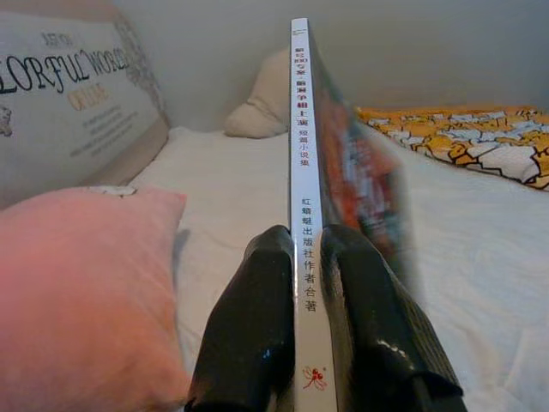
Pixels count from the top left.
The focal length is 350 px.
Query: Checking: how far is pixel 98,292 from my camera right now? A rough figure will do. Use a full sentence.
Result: The range from the camera to pixel 98,292 is 31 cm.
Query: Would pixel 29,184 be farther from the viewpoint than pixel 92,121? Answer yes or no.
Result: no
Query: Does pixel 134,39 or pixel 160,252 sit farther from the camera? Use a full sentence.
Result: Of pixel 134,39 and pixel 160,252, the more remote from the camera is pixel 134,39.
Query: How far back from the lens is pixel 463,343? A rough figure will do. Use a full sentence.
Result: Pixel 463,343 has a depth from the camera of 40 cm.
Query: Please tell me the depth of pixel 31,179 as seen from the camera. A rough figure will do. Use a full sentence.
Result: The depth of pixel 31,179 is 57 cm.
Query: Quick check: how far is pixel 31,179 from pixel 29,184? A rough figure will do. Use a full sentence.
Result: The distance from pixel 31,179 to pixel 29,184 is 1 cm.
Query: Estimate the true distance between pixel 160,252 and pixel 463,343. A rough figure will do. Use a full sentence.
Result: The actual distance between pixel 160,252 and pixel 463,343 is close to 36 cm.
